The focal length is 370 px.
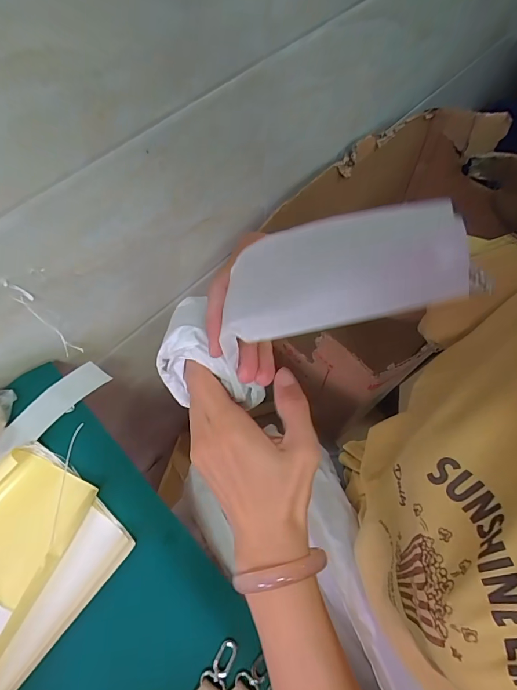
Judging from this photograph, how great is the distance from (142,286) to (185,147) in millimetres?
227

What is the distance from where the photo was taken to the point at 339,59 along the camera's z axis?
59.5 cm

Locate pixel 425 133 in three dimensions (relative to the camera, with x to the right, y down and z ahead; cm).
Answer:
(37.7, -47.8, 84.8)

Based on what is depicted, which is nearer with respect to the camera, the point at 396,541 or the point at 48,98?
the point at 396,541

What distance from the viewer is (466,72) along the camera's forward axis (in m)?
1.055

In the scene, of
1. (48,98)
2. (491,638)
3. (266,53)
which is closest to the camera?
(491,638)

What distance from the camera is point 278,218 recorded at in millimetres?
678

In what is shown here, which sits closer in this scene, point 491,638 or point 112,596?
point 491,638

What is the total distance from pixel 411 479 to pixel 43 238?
43.8 cm

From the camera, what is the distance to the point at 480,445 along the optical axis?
0.243 m

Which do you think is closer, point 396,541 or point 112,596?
point 396,541

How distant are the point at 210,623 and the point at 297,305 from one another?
373 mm

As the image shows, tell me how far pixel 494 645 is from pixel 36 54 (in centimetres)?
52.1

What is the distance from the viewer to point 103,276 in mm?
532

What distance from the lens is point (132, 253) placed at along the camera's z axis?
0.542 metres

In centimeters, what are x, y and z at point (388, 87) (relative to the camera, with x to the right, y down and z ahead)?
(26.9, -53.4, 77.8)

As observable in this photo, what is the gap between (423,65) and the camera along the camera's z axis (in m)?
0.823

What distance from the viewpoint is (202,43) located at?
0.428 meters

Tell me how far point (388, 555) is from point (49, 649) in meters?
0.338

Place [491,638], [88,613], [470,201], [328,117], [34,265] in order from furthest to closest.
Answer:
1. [470,201]
2. [328,117]
3. [34,265]
4. [88,613]
5. [491,638]

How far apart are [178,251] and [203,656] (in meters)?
0.524

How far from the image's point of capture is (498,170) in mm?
777

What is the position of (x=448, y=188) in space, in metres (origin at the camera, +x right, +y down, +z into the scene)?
(0.472, -0.389, 0.932)
